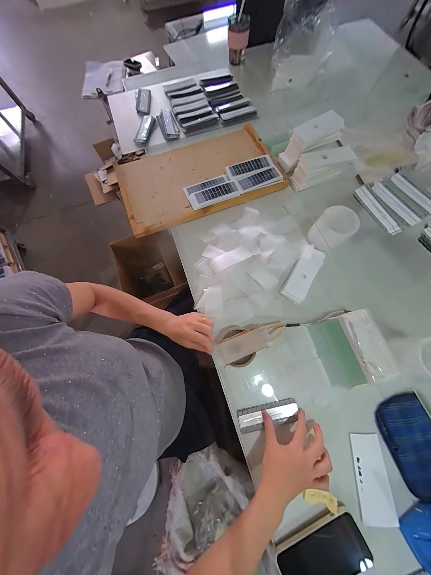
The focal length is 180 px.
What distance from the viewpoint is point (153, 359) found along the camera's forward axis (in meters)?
0.391

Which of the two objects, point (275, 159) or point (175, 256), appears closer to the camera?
point (275, 159)

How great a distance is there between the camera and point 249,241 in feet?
1.655

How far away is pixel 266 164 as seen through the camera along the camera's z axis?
58.4 centimetres

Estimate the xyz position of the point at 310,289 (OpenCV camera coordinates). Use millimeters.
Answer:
(255, 6, 486)

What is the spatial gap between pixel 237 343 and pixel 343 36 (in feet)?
4.496

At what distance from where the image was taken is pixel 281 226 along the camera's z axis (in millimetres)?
541

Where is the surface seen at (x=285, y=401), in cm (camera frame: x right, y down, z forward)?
(15.7, 25.7, 41.1)

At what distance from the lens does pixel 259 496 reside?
0.314 m

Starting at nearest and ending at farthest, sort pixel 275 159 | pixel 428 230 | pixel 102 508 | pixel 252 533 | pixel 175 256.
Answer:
1. pixel 102 508
2. pixel 252 533
3. pixel 428 230
4. pixel 275 159
5. pixel 175 256

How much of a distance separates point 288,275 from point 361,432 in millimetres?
376

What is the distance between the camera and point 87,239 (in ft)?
4.202

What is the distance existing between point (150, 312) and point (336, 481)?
20.42 inches

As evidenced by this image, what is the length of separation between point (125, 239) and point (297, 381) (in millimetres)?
782

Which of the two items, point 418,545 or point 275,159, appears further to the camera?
point 275,159

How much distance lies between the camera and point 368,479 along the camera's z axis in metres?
0.364

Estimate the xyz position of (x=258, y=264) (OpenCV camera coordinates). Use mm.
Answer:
(114, -61, 485)

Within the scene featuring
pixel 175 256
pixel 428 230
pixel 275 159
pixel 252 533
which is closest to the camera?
pixel 252 533

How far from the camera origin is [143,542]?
0.935 m

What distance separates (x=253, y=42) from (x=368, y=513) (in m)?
1.670

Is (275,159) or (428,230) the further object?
(275,159)

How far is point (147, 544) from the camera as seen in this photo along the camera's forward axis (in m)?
0.925

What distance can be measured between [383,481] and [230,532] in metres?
0.315
